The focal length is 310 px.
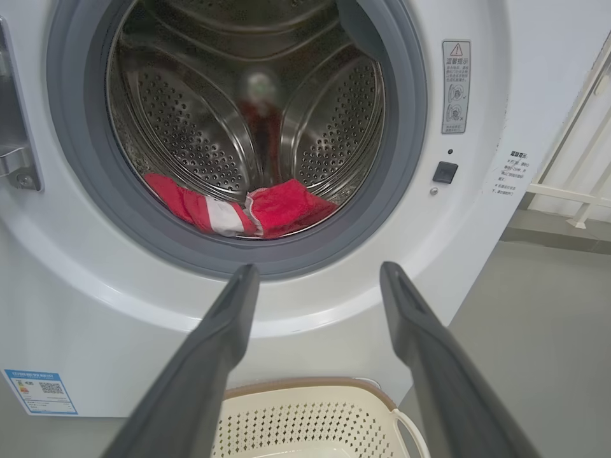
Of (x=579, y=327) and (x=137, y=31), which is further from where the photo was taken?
(x=579, y=327)

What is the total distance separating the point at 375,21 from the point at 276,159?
0.431 metres

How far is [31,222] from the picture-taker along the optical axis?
1.037 ft

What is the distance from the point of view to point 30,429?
46.4 centimetres

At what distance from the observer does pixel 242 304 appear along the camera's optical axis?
0.086 meters

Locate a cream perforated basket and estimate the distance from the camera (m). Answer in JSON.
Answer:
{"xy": [305, 422], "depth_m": 0.488}

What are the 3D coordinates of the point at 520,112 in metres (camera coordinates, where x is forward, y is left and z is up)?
(0.289, -0.207, 0.113)

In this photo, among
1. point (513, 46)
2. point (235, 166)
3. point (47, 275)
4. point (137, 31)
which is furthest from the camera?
point (235, 166)

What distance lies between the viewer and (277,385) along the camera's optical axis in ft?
1.449

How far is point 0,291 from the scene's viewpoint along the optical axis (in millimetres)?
333

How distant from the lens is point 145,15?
0.531m

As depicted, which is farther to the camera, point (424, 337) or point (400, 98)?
point (400, 98)

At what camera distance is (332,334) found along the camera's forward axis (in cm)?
41.8

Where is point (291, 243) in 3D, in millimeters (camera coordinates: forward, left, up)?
(401, 17, -21)

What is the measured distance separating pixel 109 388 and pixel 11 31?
0.430m

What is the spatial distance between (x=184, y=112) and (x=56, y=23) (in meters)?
0.402

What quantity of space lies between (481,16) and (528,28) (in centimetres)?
4.1

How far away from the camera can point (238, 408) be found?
0.434 m

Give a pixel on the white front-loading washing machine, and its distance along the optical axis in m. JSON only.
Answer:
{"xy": [102, 331], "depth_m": 0.375}
